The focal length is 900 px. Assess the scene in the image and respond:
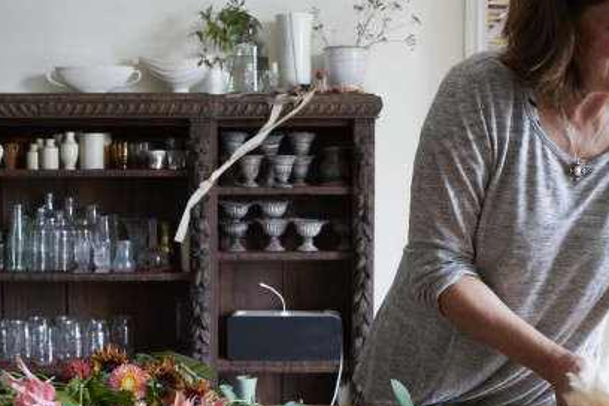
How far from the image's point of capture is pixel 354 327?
3512 millimetres

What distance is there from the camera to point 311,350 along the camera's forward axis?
3.56 metres

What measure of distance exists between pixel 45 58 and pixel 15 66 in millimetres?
130

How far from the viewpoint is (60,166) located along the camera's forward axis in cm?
364

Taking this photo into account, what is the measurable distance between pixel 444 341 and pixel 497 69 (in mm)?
474

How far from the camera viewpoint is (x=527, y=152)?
143 cm

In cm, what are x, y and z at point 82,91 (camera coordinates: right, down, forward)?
(-88, -44, 363)

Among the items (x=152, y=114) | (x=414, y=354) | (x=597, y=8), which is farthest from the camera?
(x=152, y=114)

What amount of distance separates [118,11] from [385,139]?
1244mm

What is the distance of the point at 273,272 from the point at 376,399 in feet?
7.65

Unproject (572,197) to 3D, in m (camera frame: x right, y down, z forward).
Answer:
(0.44, -0.01, 1.45)

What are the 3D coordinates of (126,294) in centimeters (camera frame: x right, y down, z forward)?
(-77, 40, 391)

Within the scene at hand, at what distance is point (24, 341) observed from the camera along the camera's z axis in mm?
3602

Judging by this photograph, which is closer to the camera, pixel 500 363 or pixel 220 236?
pixel 500 363

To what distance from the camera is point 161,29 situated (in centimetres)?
382

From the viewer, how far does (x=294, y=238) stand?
380 cm

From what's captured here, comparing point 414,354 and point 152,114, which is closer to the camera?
point 414,354

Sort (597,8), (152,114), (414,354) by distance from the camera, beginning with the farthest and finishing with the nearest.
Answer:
(152,114) → (414,354) → (597,8)

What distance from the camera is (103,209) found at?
3910 mm

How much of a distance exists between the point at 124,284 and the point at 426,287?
2.67 metres

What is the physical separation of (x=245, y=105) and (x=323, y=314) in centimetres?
88

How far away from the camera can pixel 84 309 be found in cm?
391

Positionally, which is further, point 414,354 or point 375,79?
point 375,79
